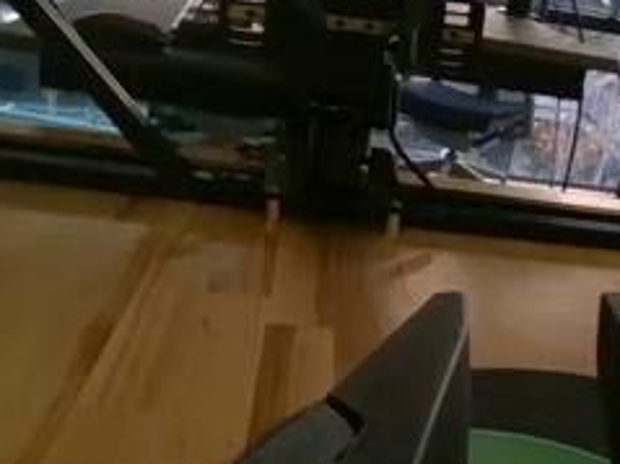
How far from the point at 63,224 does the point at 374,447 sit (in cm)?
64.7

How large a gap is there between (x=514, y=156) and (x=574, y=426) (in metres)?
2.575

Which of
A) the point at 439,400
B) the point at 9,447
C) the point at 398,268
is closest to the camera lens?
the point at 439,400

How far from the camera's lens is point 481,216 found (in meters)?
0.776

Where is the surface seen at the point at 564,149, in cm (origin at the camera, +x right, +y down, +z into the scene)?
(92.6, -30.0, 295.1)

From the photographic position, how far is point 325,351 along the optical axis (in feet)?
1.742

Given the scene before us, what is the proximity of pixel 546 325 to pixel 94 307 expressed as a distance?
1.001 feet

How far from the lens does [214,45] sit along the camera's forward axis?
1.079 m

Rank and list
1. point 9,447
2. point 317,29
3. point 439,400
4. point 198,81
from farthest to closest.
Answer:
point 198,81
point 317,29
point 9,447
point 439,400

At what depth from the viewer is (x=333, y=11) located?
23.00 inches

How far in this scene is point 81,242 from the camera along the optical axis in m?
0.656

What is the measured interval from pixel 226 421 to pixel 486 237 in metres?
0.392

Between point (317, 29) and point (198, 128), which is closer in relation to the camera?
point (317, 29)

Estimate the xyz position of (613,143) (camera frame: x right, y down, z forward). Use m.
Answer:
(1.112, -0.321, 2.940)

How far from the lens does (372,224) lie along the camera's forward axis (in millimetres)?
766

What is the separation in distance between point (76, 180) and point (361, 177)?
0.244 metres

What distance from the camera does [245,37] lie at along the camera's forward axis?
0.592 metres

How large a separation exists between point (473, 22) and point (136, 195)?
33.6 centimetres

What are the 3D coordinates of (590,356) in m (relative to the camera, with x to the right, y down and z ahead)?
(0.192, 0.086, 0.559)

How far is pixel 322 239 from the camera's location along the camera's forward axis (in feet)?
2.356

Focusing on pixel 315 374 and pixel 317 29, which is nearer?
pixel 315 374

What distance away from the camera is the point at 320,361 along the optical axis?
0.520 m

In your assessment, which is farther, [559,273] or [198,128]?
[198,128]
